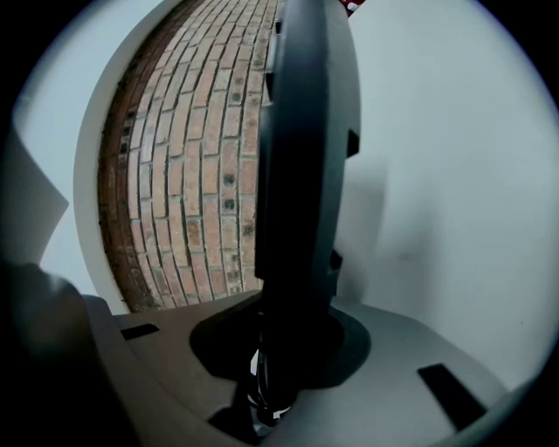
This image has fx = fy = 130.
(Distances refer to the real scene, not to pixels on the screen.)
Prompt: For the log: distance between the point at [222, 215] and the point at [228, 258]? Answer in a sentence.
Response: They're about 15.8 centimeters apart.

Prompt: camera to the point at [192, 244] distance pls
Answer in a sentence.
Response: It's about 41.3 centimeters away.

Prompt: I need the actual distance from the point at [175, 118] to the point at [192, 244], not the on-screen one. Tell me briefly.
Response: Estimated: 45.4 centimeters.

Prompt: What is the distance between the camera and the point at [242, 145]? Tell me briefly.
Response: Depth: 39.5 centimeters.

